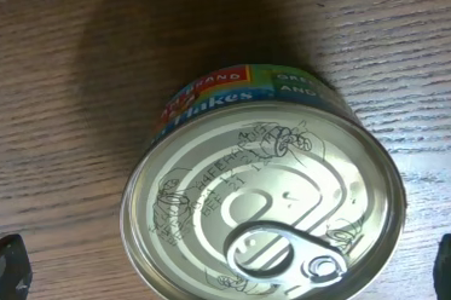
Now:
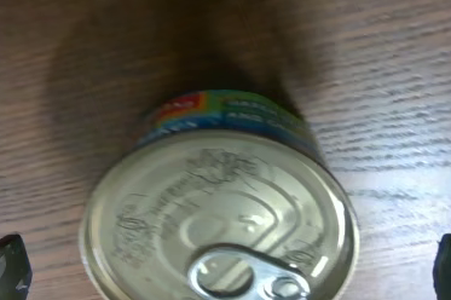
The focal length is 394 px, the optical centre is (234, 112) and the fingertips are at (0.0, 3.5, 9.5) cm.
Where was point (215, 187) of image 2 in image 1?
[265, 162]
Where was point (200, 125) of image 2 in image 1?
[255, 96]
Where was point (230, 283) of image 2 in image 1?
[267, 262]
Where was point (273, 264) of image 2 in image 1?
[314, 242]
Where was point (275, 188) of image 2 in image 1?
[324, 164]
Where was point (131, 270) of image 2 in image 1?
[167, 247]
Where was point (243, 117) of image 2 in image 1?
[297, 91]
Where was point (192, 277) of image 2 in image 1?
[230, 255]
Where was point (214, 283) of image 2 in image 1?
[251, 262]
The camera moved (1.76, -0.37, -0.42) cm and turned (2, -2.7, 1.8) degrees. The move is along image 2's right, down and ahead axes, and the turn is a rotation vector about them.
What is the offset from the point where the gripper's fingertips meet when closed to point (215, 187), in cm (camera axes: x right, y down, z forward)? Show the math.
In image 1: (265, 162)
Lens distortion: small
Corrected for the turn = (265, 162) rotated by (-2, 2.7, -1.8) degrees = (286, 175)
Shift in x = 286 - 215 = 71 px
Pixels from centre = 286 - 234 = 52 px
Depth = (focal length × move right - pixels from centre × move ahead) / shift = (394 × 1.76 - 52 × (-0.42)) / 71 = (693.44 - (-21.84)) / 71 = 715.28 / 71 = 10.1 cm
Right of the camera = (x - centre x) × depth / focal length = (215 - 234) × 10.1 / 394 = -0.5 cm
Down from the camera = (y - centre y) × depth / focal length = (187 - 112) × 10.1 / 394 = 1.9 cm
From the fingertips = (right, down, depth) - fingertips = (-0.5, 1.9, 10.1) - (0.0, 3.5, 9.5) = (-0.5, -1.6, 0.6) cm
Would the fingertips close on that exact spot? maybe
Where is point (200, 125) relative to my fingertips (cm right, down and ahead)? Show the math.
In image 1: (255, 96)
Lens distortion: small
Corrected for the turn = (255, 96) rotated by (-2, 2.7, -1.8) degrees = (273, 109)
Shift in x = 273 - 200 = 73 px
Pixels from centre = 273 - 234 = 39 px
Depth = (focal length × move right - pixels from centre × move ahead) / shift = (394 × 1.76 - 39 × (-0.42)) / 73 = (693.44 - (-16.38)) / 73 = 709.82 / 73 = 9.7 cm
Right of the camera = (x - centre x) × depth / focal length = (200 - 234) × 9.7 / 394 = -0.8 cm
Down from the camera = (y - centre y) × depth / focal length = (125 - 112) × 9.7 / 394 = 0.3 cm
From the fingertips = (right, down, depth) - fingertips = (-0.8, 0.3, 9.7) - (0.0, 3.5, 9.5) = (-0.8, -3.2, 0.2) cm
Would the fingertips close on that exact spot? no
